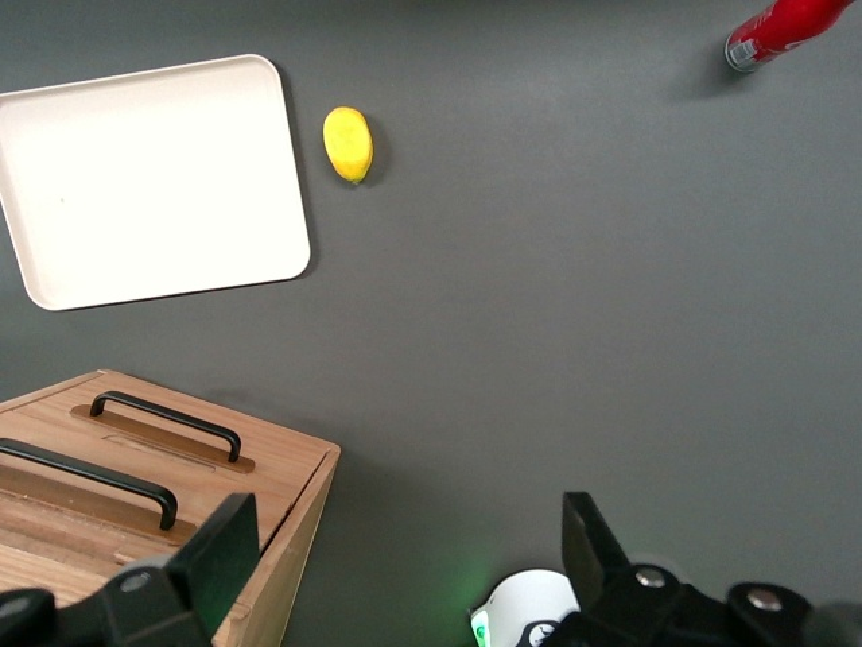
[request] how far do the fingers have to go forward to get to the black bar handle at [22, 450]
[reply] Roughly 0.257 m.
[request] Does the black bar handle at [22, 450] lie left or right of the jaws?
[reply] Left.
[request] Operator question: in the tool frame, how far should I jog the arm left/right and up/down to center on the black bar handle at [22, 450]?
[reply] 0.333 m to the left, 0.085 m down.
